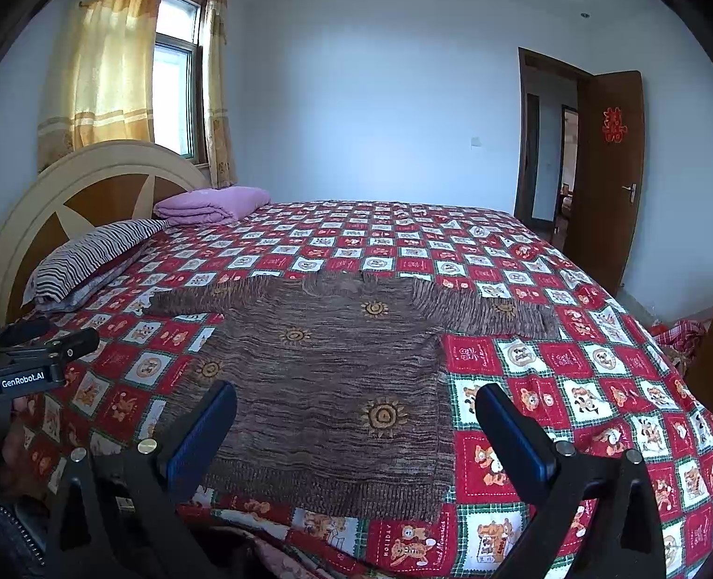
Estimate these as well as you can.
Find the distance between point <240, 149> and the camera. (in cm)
218.5 centimetres
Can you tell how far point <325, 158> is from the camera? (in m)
2.225 metres
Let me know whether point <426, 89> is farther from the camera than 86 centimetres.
yes
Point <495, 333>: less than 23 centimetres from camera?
no
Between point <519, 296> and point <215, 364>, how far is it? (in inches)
25.4 inches
